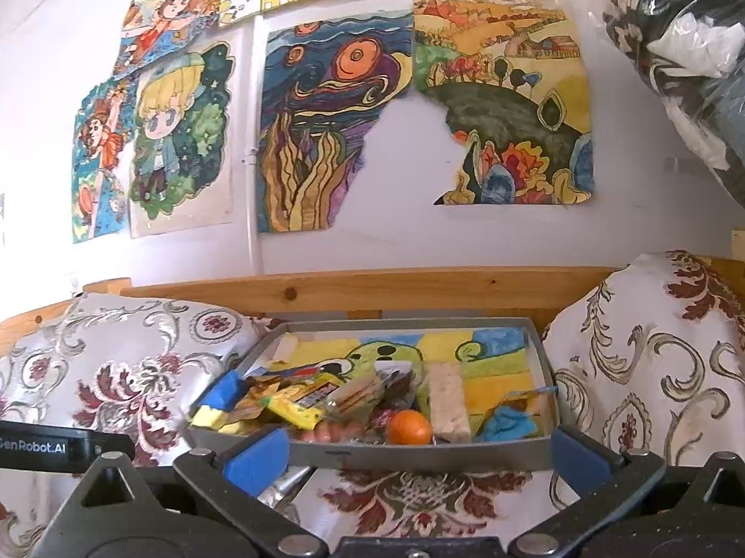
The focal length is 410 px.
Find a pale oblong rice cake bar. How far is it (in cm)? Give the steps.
Location: (449, 404)
Opposite edges: (429, 405), (465, 400)
Apparent size = sqrt((465 - 429)^2 + (405 - 400)^2) = 36 px
Actual size: about 3.3 cm
Distance from the camera = focal length * actual size / apparent size = 410 * 3.3 / 36 = 37.6 cm
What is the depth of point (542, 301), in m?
0.52
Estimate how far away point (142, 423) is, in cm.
36.1
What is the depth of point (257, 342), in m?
0.52
